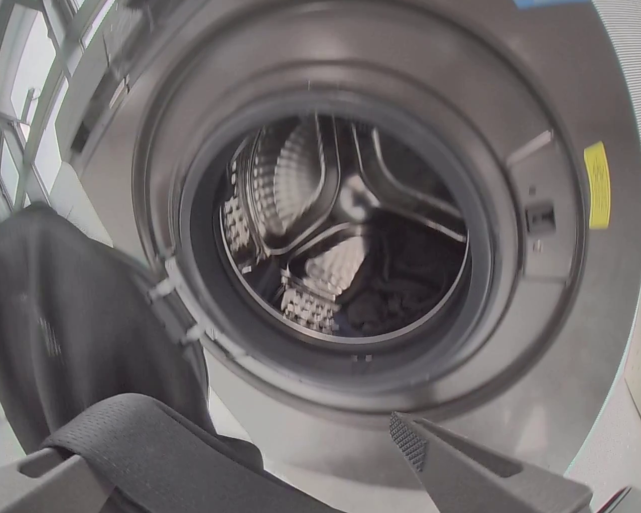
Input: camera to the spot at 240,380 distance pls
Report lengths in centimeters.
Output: 36.2 centimeters
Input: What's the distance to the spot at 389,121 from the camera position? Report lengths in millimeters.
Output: 168 millimeters
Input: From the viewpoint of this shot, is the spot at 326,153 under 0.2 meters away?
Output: no
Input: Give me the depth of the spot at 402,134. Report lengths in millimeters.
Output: 169 millimeters
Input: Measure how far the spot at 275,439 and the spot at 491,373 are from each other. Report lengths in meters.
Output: 0.402 meters
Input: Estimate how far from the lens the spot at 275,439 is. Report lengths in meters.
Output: 0.427 meters
